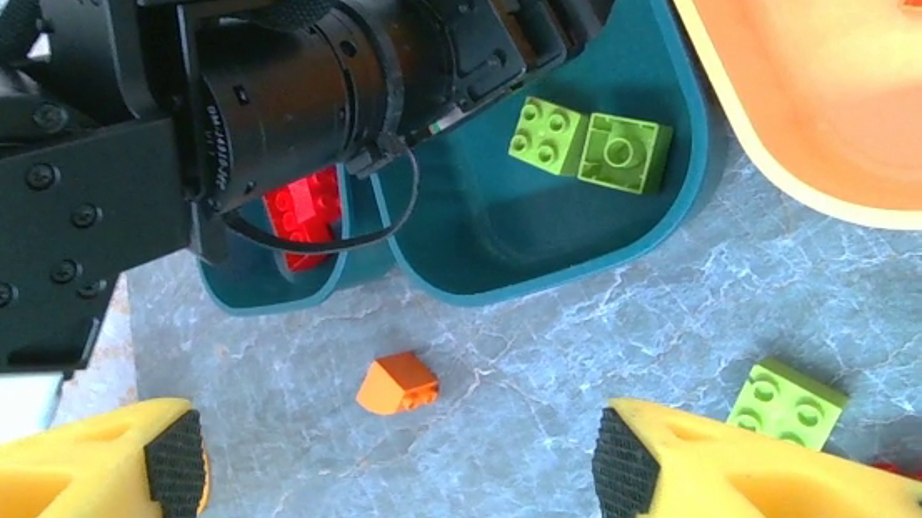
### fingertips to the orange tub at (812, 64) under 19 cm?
No

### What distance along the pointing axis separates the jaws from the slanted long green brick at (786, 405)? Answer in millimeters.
I'd say 119 mm.

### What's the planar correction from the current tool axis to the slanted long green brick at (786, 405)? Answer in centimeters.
Shift 15.1 cm to the right and 11.5 cm down.

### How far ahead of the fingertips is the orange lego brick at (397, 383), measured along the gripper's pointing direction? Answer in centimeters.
Estimated 21.8 cm.

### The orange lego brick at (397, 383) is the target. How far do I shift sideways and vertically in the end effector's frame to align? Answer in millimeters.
To center the orange lego brick at (397, 383) on the tool axis, the gripper moves 1 mm to the right and 196 mm down.

